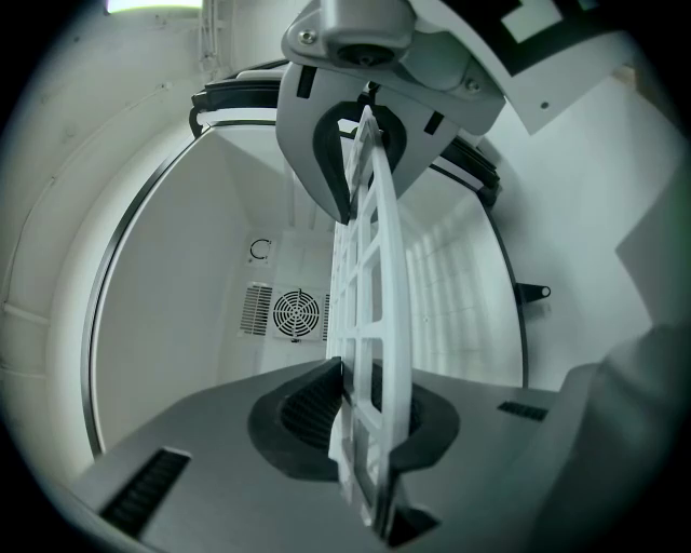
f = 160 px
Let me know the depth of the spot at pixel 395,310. About 6.1 centimeters from the camera.
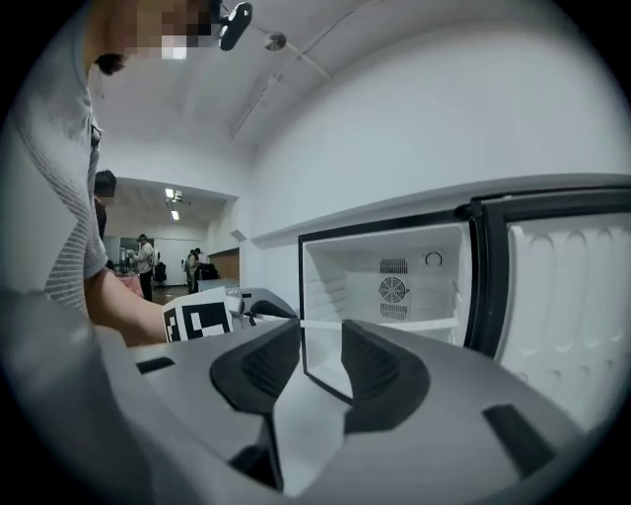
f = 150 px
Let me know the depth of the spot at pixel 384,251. About 47.4 centimeters from the camera.
